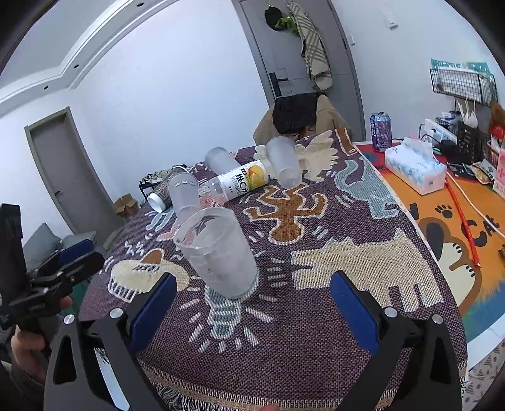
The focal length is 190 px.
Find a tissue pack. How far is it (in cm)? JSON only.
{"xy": [411, 160], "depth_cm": 28.7}
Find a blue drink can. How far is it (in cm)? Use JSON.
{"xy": [379, 120], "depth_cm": 40.7}
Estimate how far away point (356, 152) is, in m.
0.471
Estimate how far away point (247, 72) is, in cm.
142.2
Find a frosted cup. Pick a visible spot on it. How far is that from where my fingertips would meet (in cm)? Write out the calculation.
Where the fingertips would meet: pixel (254, 270), depth ≈ 12.9 cm
Frosted cup: pixel (218, 263), depth ≈ 18.6 cm
Forward = object depth − fingertip depth = 18.6 − 12.9 = 5.7 cm
Right of the fingertips ≈ -3.5 cm
Down from the fingertips ≈ 0.9 cm
Distance = √(forward² + right² + down²) = √(5.7² + (-3.5)² + 0.9²) = 6.7 cm
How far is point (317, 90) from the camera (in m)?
1.377
